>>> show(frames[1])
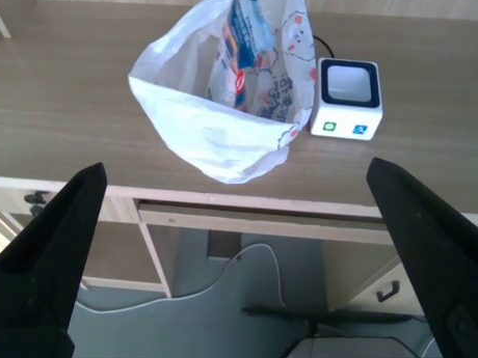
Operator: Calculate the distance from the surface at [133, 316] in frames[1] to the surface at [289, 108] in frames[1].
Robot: The real-world distance between the surface at [133, 316] in frames[1] and the surface at [289, 108] in frames[1] is approximately 85 cm.
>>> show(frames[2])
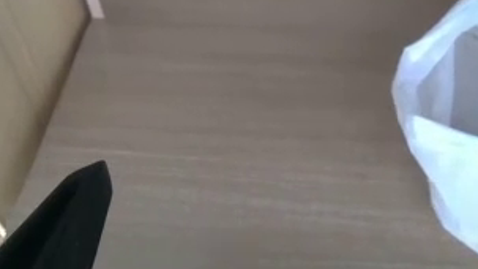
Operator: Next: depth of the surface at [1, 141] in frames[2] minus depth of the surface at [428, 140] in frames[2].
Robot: The surface at [1, 141] in frames[2] sits deeper in the scene than the surface at [428, 140] in frames[2], by 11 cm.
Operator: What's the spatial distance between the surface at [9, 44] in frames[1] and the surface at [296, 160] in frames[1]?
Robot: The straight-line distance between the surface at [9, 44] in frames[1] and the surface at [296, 160] in frames[1] is 60 cm.
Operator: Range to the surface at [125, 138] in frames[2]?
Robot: From where the picture was taken, the surface at [125, 138] in frames[2] is about 53 cm away.
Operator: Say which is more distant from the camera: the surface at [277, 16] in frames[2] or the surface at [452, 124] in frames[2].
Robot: Between the surface at [277, 16] in frames[2] and the surface at [452, 124] in frames[2], the greater distance from the camera belongs to the surface at [277, 16] in frames[2].
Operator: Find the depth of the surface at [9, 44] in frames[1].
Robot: Relative to the camera, the surface at [9, 44] in frames[1] sits at a depth of 64 cm.
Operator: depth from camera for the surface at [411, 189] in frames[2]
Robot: From the lens, the surface at [411, 189] in frames[2] is about 49 cm away.
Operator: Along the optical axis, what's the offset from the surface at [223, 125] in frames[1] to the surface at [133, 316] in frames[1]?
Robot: The depth gap between the surface at [223, 125] in frames[1] and the farther surface at [133, 316] in frames[1] is 60 cm.
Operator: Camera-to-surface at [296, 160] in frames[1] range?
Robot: The range from the camera to the surface at [296, 160] in frames[1] is 53 cm.
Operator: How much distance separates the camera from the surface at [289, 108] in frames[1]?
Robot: Seen from the camera, the surface at [289, 108] in frames[1] lies at a depth of 54 cm.
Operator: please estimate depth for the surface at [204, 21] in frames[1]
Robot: The distance between the lens and the surface at [204, 21] in frames[1] is 53 cm.
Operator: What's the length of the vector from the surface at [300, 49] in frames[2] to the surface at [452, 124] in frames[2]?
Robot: The vector from the surface at [300, 49] in frames[2] to the surface at [452, 124] in frames[2] has a length of 19 cm.
